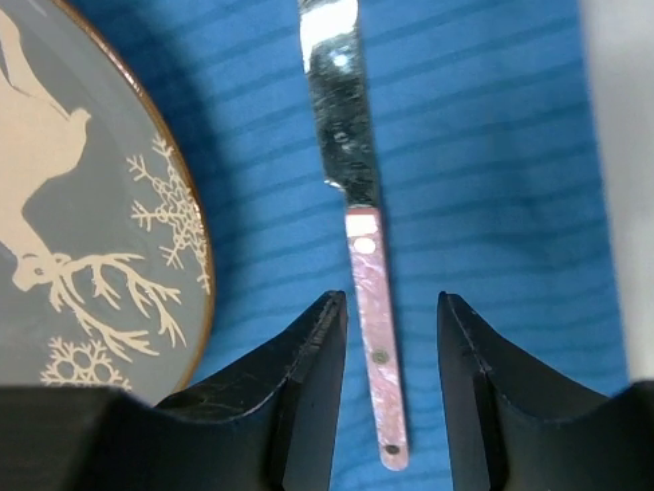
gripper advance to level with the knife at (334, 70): 5.8 centimetres
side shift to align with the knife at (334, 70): 1.7 centimetres to the left
